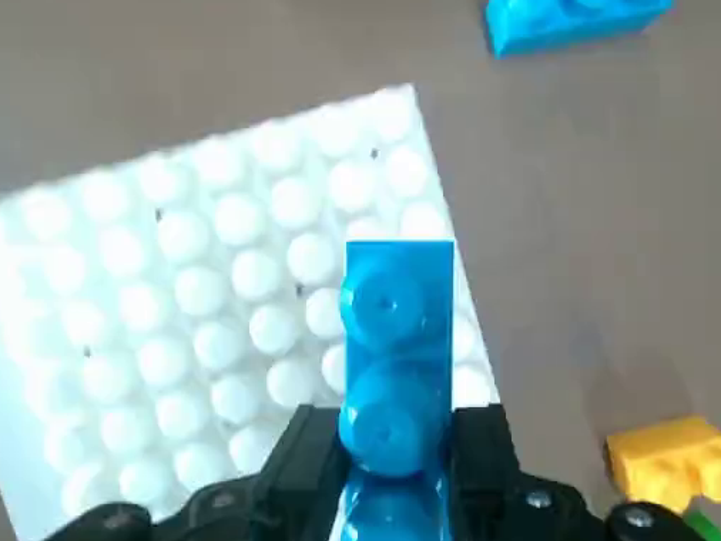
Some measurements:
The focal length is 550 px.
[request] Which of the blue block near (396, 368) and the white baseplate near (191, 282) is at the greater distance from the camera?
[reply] the white baseplate
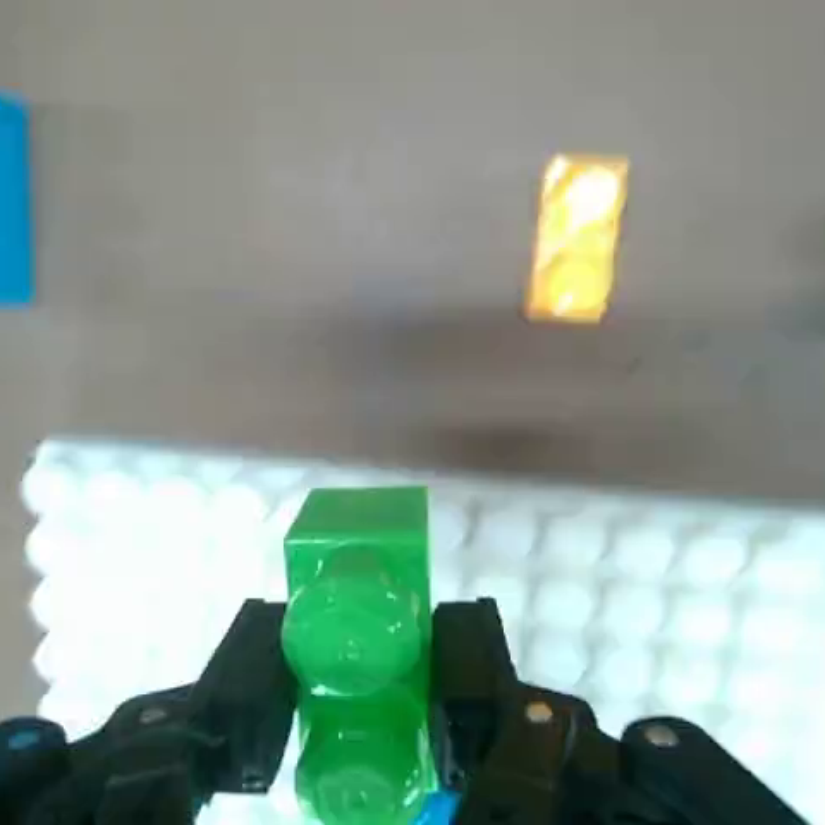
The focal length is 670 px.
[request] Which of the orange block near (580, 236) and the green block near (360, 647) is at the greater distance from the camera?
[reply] the orange block
